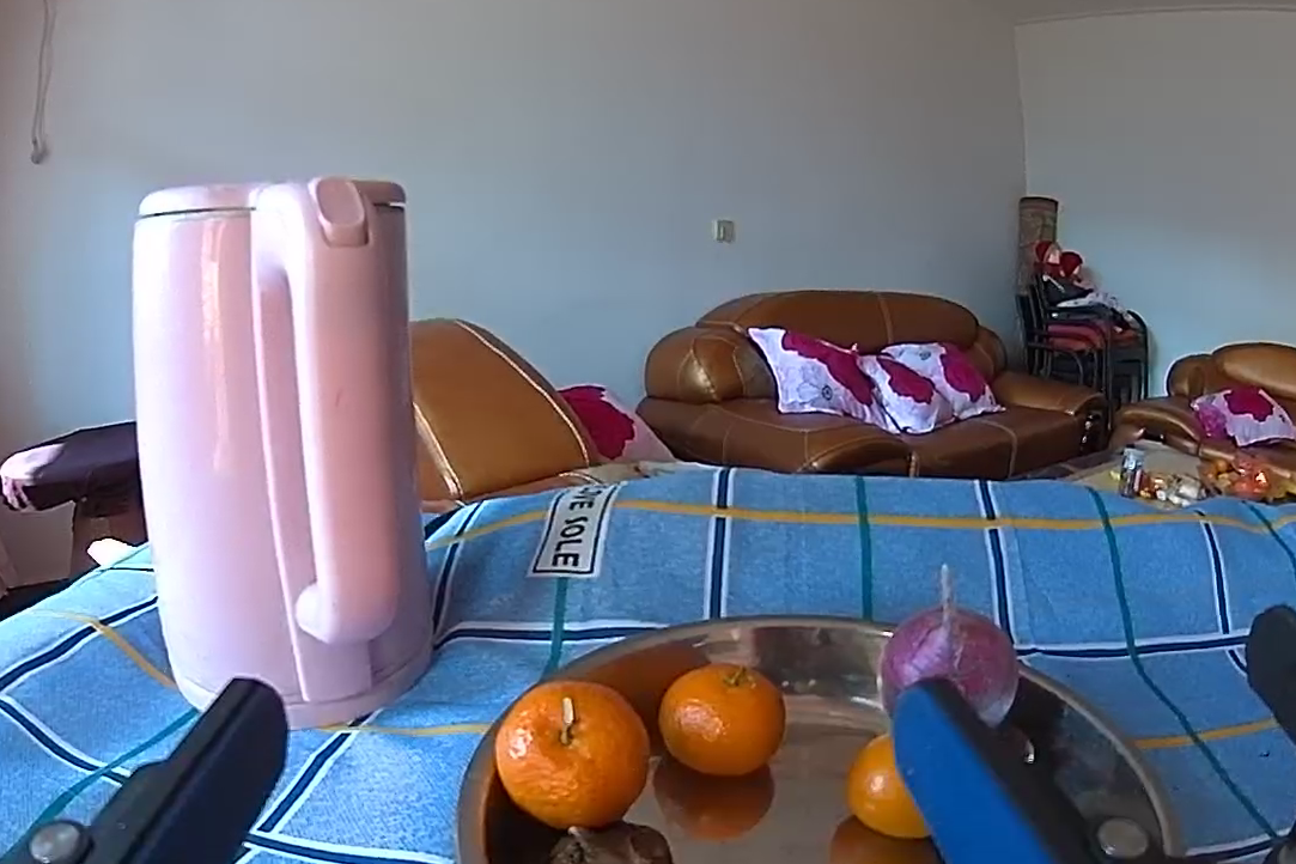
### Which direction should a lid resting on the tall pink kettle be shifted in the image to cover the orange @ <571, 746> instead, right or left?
right

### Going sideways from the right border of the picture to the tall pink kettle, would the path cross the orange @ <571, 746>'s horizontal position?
yes

